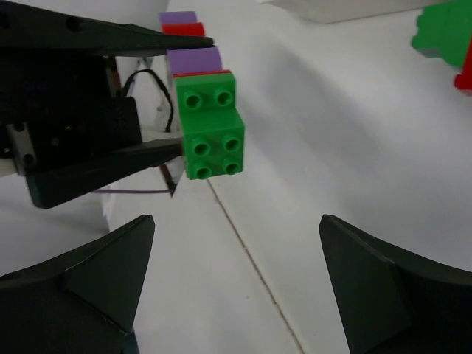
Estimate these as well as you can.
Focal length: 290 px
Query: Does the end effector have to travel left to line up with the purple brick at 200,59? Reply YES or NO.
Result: YES
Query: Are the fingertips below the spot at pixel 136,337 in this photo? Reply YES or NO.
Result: NO
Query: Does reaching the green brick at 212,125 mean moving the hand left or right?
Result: left
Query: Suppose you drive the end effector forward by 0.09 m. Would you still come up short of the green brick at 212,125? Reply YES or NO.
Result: NO
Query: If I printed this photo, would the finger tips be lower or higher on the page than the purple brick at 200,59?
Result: lower
